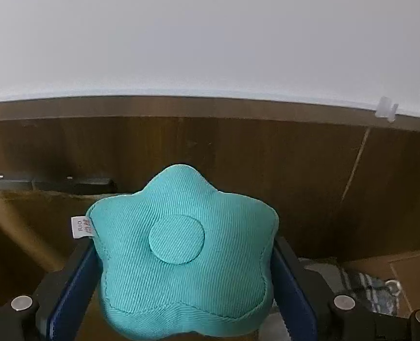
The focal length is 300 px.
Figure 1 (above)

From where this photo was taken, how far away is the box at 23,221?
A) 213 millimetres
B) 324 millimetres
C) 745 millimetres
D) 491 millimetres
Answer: A) 213 millimetres
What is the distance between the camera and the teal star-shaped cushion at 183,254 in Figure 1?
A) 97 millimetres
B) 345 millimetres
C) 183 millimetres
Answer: A) 97 millimetres
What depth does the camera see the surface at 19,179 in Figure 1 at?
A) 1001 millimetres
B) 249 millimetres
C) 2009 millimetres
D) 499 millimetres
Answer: B) 249 millimetres
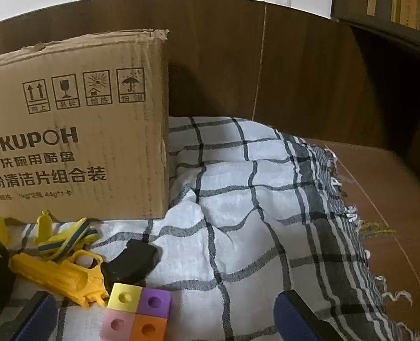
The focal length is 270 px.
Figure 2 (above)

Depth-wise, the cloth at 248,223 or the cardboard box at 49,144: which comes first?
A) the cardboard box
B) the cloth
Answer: A) the cardboard box
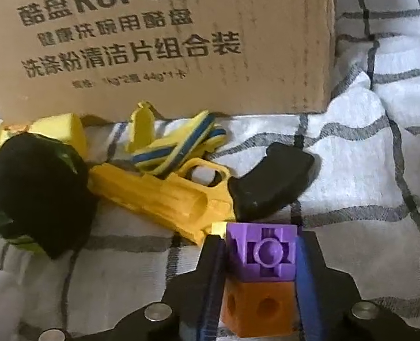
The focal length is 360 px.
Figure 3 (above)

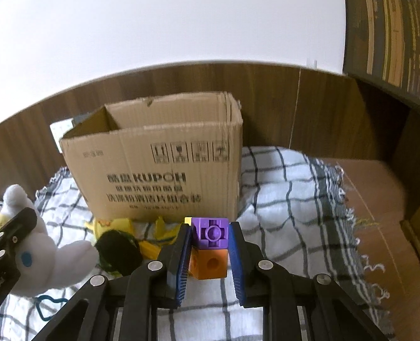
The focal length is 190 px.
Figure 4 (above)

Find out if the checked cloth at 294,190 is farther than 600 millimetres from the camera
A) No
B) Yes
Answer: A) No
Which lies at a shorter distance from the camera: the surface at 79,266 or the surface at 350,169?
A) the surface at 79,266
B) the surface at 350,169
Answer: A) the surface at 79,266
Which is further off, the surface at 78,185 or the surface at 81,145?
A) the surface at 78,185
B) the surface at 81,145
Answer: A) the surface at 78,185
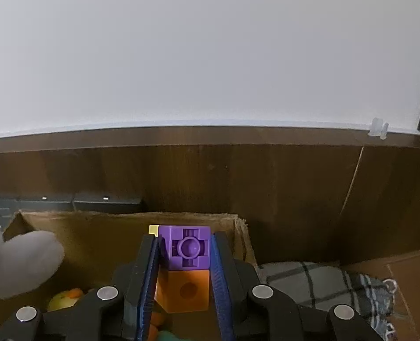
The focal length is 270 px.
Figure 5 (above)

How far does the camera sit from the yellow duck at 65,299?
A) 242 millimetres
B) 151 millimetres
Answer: A) 242 millimetres
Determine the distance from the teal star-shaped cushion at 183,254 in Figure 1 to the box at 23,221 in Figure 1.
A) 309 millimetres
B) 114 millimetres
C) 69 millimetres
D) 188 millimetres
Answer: D) 188 millimetres
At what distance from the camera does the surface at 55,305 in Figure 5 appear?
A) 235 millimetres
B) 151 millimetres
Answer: A) 235 millimetres
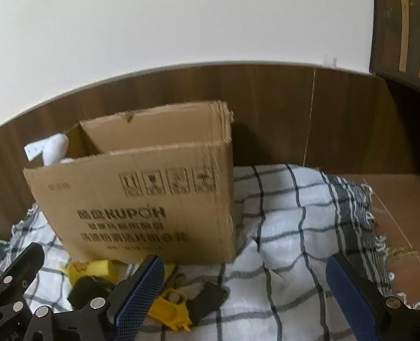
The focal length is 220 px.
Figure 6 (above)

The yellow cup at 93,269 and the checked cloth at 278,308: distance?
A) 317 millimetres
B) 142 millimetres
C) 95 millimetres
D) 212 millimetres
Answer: D) 212 millimetres
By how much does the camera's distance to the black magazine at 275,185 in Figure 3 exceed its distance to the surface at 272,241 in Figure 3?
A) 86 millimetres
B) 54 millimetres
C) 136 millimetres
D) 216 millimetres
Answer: B) 54 millimetres
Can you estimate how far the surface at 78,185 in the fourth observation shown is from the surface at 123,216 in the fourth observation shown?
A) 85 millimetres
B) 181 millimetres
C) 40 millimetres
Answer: A) 85 millimetres
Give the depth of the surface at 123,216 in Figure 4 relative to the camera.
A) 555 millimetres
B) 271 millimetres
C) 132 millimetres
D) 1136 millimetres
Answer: B) 271 millimetres
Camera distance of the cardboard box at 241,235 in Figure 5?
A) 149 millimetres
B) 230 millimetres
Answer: B) 230 millimetres
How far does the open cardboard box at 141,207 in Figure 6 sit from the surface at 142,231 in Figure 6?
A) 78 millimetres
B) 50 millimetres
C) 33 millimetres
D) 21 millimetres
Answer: C) 33 millimetres
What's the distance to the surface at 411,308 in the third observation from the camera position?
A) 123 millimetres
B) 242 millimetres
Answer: A) 123 millimetres
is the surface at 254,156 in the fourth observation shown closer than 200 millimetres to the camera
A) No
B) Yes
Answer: A) No
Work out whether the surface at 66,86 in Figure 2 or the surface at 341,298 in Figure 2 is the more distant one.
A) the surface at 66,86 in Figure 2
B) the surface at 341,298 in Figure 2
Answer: B) the surface at 341,298 in Figure 2
